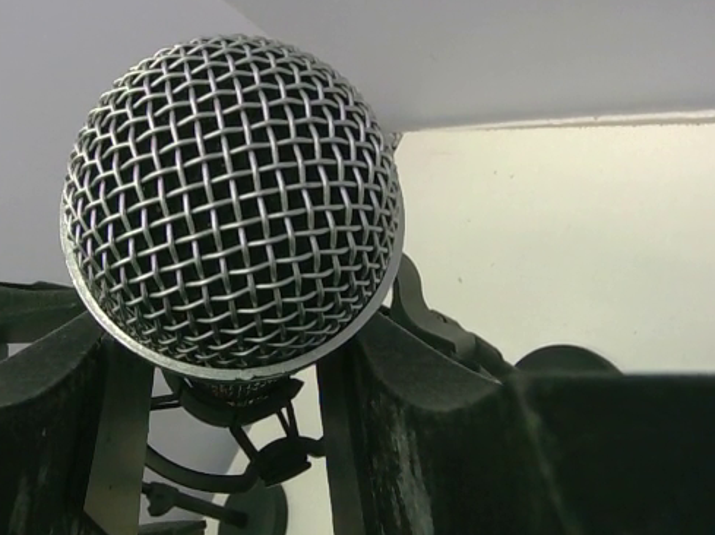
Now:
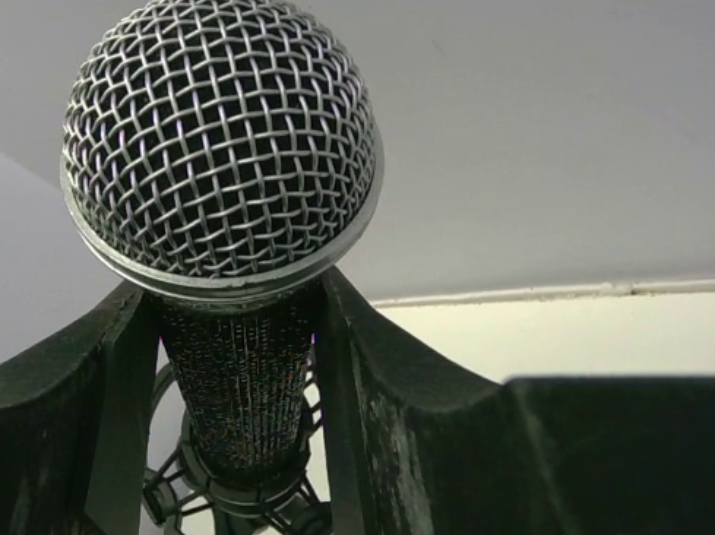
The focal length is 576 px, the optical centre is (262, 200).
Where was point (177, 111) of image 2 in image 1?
moved
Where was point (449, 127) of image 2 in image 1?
out of view
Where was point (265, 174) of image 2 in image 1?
moved
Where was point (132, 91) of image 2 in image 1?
moved
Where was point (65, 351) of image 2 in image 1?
on the gripper
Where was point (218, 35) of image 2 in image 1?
moved
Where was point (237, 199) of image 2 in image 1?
moved
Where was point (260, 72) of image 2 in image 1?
moved
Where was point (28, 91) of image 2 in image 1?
out of view
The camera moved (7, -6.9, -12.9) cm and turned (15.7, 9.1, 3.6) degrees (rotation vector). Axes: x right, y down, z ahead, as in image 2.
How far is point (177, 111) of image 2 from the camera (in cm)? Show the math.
Match in image 1: it moved, so can't triangulate
Depth by eye ≈ 8.3 cm
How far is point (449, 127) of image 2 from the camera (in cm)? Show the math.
Match in image 1: out of view, so can't triangulate
Depth by eye ≈ 48.9 cm
